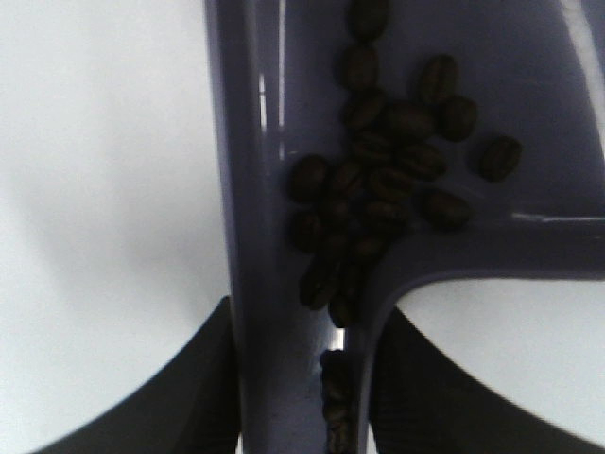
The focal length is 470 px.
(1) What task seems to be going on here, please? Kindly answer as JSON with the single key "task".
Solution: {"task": "handling or pouring coffee beans from a dark tray with a narrow spout"}
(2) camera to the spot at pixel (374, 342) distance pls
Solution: 101 mm
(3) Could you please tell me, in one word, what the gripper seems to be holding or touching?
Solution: Tray
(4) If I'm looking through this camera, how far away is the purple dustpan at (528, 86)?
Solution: 123 mm
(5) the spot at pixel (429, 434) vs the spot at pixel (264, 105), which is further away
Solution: the spot at pixel (264, 105)
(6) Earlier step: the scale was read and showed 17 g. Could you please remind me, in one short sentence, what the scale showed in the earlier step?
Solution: The scale showed 17 g.
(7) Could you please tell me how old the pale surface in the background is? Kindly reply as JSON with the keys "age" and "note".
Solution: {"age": null, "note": "I can't tell the age of the surface from this photo."}
